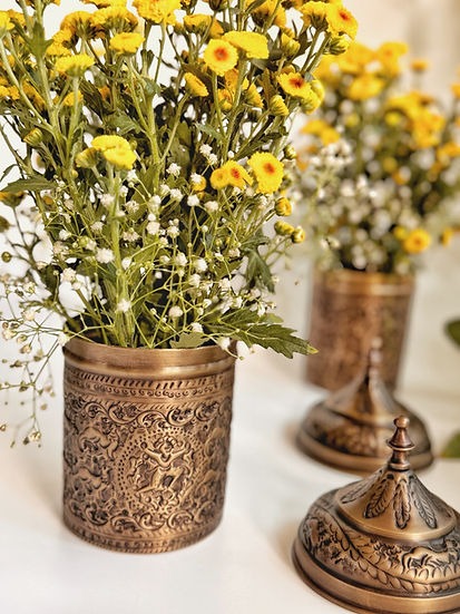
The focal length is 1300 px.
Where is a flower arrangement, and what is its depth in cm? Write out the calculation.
Position in the image: (379, 163)
Endpoints: (377, 270), (385, 42)
Apparent size = √((385 - 377)² + (270 - 42)²) = 228 px
True size ≈ 18.9 cm
Depth = focal length · true size / apparent size = 1300 · 18.9 / 228 = 107.8 cm
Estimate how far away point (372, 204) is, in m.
1.088
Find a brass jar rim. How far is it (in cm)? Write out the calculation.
Position in the image: (148, 360)
Endpoints: (66, 356), (233, 362)
Apparent size = √((233 - 66)² + (362 - 356)²) = 167 px
True size ≈ 9.6 cm
Depth = focal length · true size / apparent size = 1300 · 9.6 / 167 = 74.7 cm
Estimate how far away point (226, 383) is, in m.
0.780
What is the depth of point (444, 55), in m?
1.303
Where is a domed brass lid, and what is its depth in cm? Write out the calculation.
Position in the image: (360, 424)
Endpoints: (297, 434), (417, 416)
Apparent size = √((417 - 297)² + (434 - 416)²) = 121 px
True size ≈ 8.5 cm
Depth = focal length · true size / apparent size = 1300 · 8.5 / 121 = 91.3 cm
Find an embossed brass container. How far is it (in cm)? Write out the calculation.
Position in the image: (146, 444)
Endpoints: (137, 551), (153, 350)
Apparent size = √((153 - 137)² + (551 - 350)²) = 202 px
True size ≈ 11.8 cm
Depth = focal length · true size / apparent size = 1300 · 11.8 / 202 = 75.9 cm
